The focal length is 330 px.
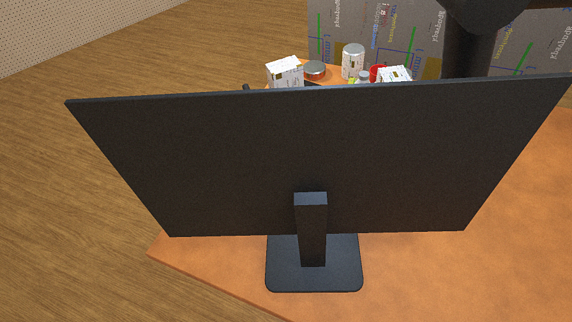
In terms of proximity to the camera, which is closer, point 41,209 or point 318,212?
point 318,212

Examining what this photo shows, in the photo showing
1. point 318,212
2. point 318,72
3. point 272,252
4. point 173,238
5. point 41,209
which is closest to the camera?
point 318,212

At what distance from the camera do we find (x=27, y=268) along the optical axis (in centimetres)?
184.5

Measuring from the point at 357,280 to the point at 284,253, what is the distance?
0.174 metres

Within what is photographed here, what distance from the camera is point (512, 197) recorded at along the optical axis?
2.713 feet

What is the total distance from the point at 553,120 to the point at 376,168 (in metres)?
0.824

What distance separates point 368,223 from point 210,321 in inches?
50.10

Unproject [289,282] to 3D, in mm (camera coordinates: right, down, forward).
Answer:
(8, 270, 728)

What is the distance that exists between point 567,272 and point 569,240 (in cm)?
8.3

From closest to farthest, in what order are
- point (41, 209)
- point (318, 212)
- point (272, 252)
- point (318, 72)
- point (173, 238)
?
point (318, 212), point (272, 252), point (173, 238), point (318, 72), point (41, 209)

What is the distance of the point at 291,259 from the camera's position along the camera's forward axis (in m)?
0.761

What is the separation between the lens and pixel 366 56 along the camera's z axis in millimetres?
1433

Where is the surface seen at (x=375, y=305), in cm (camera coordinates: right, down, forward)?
(19.0, 30.6, 69.3)

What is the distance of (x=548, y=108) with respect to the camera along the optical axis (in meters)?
0.404

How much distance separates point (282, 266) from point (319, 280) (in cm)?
9.0

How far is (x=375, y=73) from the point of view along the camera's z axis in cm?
109.8

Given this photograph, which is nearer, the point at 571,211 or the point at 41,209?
the point at 571,211

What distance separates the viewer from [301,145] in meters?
0.464

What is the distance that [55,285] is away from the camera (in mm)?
1768

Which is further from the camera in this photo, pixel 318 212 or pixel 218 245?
pixel 218 245

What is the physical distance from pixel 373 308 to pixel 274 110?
0.506 metres

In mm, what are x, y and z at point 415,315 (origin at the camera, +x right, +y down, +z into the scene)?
(268, 318, 676)

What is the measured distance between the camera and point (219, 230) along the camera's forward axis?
26.47 inches
